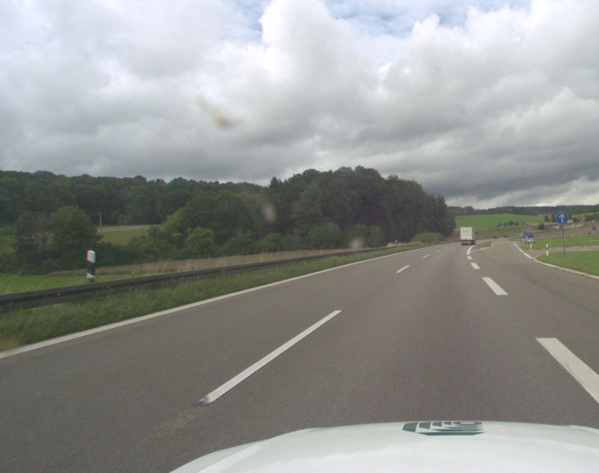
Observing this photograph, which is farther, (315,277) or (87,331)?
(315,277)

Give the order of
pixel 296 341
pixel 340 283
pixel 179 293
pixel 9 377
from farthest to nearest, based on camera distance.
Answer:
pixel 340 283, pixel 179 293, pixel 296 341, pixel 9 377

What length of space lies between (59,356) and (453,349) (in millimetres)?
5256

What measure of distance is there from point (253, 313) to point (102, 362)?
167 inches

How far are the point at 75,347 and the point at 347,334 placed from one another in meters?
3.87

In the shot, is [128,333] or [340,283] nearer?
[128,333]

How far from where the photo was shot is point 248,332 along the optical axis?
28.3ft

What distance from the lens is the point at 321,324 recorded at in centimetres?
889

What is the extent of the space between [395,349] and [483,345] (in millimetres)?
1243

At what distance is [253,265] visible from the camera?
1910 centimetres

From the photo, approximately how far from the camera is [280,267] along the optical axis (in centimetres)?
2234

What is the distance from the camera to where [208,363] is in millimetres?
6547

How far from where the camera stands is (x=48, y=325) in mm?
9555

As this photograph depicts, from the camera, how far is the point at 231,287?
1592 cm

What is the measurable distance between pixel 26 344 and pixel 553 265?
877 inches

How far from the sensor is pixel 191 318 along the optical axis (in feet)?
34.3

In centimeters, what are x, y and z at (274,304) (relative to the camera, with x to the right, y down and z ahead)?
(-46, 160, 1219)

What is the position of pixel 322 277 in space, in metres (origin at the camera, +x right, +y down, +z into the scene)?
(1.11, 1.66, 20.50)

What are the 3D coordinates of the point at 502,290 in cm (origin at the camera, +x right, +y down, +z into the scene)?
(571, 154, 1288)

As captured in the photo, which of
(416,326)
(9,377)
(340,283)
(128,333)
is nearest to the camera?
(9,377)

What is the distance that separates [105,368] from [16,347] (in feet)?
8.10

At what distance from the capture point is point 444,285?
50.0 feet

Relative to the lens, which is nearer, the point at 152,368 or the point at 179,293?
the point at 152,368
